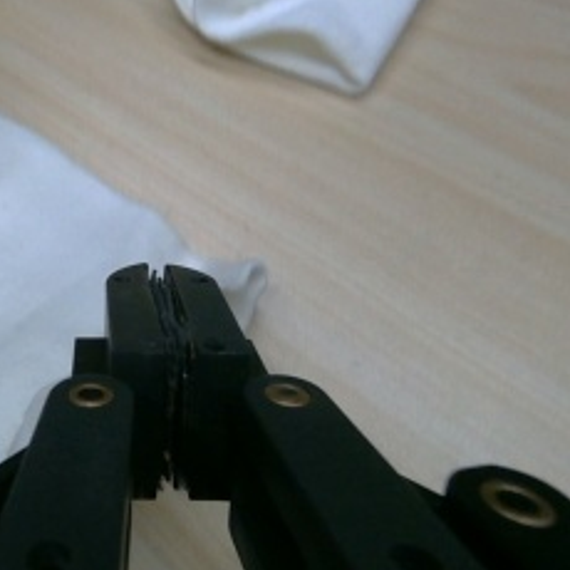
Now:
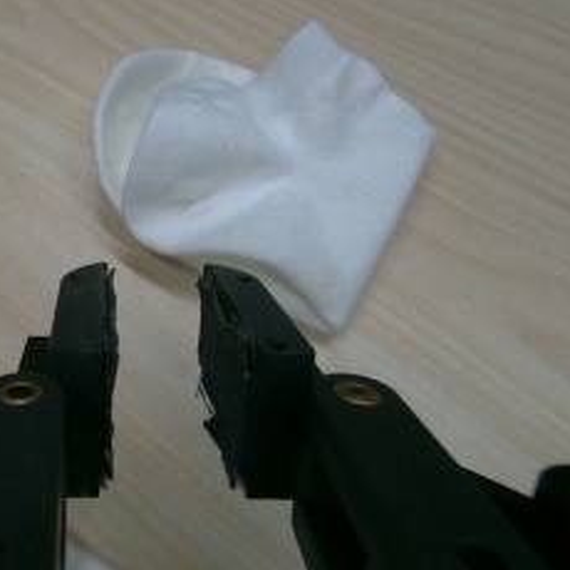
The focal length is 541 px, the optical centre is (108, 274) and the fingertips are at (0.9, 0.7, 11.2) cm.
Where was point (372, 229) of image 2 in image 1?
[391, 13]
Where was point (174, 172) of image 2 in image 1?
out of view
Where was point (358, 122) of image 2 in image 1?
out of view
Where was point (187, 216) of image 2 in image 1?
[243, 17]
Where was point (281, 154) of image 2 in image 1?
out of view
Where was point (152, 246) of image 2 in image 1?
[216, 40]
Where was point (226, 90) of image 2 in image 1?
out of view
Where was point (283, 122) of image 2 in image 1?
out of view
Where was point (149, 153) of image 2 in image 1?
out of view
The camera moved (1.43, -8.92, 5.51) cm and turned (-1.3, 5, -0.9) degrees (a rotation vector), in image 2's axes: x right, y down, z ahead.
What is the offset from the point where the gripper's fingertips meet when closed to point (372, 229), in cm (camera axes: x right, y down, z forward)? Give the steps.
Match in image 1: (391, 13)
Lens distortion: small
With the camera's turn undone = (391, 13) rotated by (1.3, -5, 0.9) degrees = (340, 13)
Disparity in y = 13 - 229 = -216 px
Pixels from centre = 13 - 274 = -261 px
Depth = (focal length × move down - pixels from centre × move ahead) / disparity = (541 × (-8.92) - (-261) × 5.51) / (-216) = (-4825.72 - (-1438.11)) / (-216) = -3387.61 / (-216) = 15.7 cm
Right of the camera = (x - centre x) × depth / focal length = (372 - 108) × 15.7 / 541 = 7.7 cm
Down from the camera = (y - centre y) × depth / focal length = (229 - 274) × 15.7 / 541 = -1.3 cm
From the fingertips = (right, down, depth) - fingertips = (7.7, -1.3, 15.7) - (0.9, 0.7, 11.2) = (6.8, -2.0, 4.5) cm
Between the fingers? no
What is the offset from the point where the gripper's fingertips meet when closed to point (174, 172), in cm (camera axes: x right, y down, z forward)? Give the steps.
Match in image 1: out of view, so can't triangulate
Estimated depth ≈ 15.5 cm
Right of the camera = (x - centre x) × depth / focal length = (174 - 108) × 15.5 / 541 = 1.9 cm
Down from the camera = (y - centre y) × depth / focal length = (172 - 274) × 15.5 / 541 = -2.9 cm
From the fingertips = (right, down, depth) - fingertips = (1.9, -2.9, 15.5) - (0.9, 0.7, 11.2) = (1.0, -3.6, 4.3) cm
Between the fingers? no
